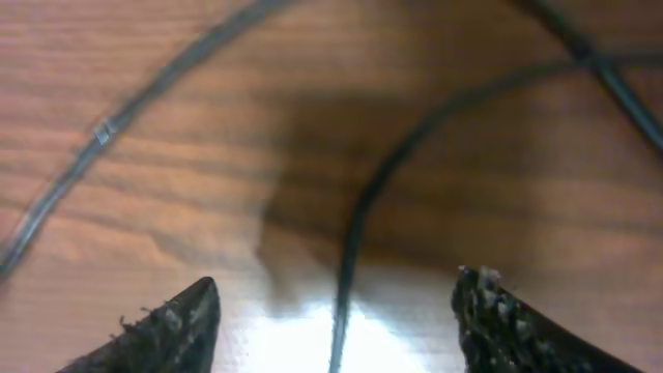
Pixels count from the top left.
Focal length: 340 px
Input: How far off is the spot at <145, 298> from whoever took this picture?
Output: Around 12.9 centimetres
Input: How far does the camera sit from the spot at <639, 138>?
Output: Around 10.2 centimetres
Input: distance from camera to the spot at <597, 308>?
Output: Around 10.5 centimetres
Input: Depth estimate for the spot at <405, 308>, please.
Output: Around 11.4 centimetres
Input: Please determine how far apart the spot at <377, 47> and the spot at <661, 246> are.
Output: Around 10.8 centimetres
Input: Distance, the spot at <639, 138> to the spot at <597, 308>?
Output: Around 5.4 centimetres
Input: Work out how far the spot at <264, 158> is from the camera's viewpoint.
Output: Around 12.0 centimetres
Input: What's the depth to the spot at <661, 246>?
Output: Around 10.2 centimetres
